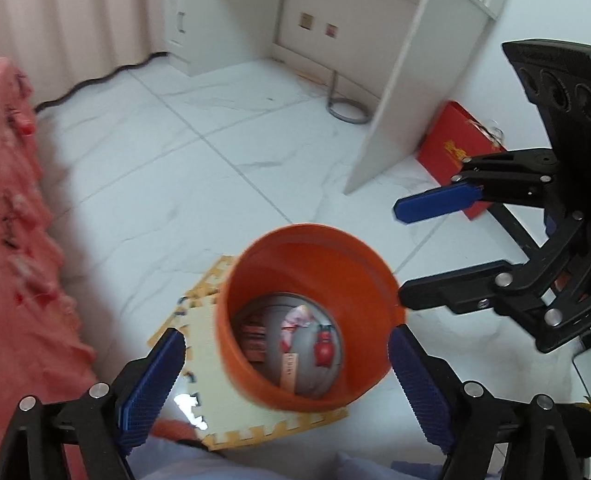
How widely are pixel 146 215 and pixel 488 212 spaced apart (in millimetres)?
1299

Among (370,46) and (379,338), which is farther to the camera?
(370,46)

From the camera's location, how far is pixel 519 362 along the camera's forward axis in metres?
0.678

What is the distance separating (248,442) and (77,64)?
71.00 inches

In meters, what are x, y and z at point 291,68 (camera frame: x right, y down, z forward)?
(-0.012, -0.978, 1.413)

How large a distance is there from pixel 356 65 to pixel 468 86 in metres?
0.570

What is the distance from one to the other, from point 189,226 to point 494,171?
2.414 ft

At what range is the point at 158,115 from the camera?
1.012 m

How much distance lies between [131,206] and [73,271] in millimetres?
260

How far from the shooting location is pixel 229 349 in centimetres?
26.1

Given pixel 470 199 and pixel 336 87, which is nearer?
pixel 470 199

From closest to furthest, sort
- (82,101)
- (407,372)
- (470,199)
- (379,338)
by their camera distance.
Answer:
(407,372)
(470,199)
(379,338)
(82,101)

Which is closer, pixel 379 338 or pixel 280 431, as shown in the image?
pixel 379 338

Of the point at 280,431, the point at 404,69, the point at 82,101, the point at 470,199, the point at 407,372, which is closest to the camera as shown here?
the point at 407,372

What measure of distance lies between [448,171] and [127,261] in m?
1.138

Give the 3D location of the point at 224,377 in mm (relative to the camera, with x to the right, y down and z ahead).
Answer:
(-137, 266, 495)

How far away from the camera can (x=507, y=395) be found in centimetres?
61.6

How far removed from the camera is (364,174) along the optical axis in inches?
35.41

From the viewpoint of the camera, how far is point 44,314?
1.022 ft

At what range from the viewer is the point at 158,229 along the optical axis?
0.725m

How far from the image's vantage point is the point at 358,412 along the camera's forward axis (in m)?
0.553

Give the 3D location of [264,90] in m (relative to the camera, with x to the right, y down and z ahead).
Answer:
(-0.137, -0.708, 1.213)

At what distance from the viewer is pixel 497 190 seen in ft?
0.466
